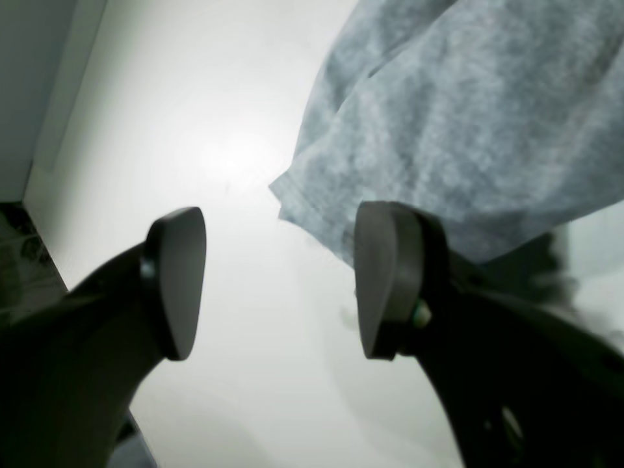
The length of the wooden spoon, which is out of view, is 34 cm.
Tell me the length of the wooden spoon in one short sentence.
The wooden spoon is 34 cm long.
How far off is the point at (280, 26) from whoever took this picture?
approx. 29.5 cm
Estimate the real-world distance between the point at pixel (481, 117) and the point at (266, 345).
approx. 28.6 cm
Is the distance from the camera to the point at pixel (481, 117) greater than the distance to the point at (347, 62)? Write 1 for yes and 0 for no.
0
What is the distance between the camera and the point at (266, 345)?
approx. 36.2 cm
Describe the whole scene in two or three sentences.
A piece of grey fabric lies on a pale, smooth surface, reaching in from the upper right. Two dark gripper fingers extend into view from the bottom of the photo. Beyond the left edge of the surface, the background is dark and blurry.
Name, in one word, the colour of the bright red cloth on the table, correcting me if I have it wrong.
Grey
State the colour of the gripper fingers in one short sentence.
The gripper fingers are black.
